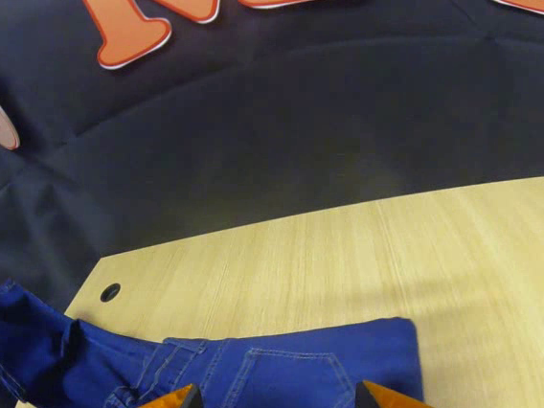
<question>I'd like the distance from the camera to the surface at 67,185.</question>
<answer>54.7 cm</answer>
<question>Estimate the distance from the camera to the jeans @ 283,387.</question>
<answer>24.2 cm</answer>
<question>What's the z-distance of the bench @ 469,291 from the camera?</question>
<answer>29.5 cm</answer>
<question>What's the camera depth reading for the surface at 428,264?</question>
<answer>35.7 cm</answer>
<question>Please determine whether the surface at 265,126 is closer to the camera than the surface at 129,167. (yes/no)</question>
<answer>yes</answer>
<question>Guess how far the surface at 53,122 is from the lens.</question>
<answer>44.0 cm</answer>
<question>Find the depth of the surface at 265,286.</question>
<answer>43.2 cm</answer>
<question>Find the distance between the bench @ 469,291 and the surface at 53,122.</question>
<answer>71.2 cm</answer>
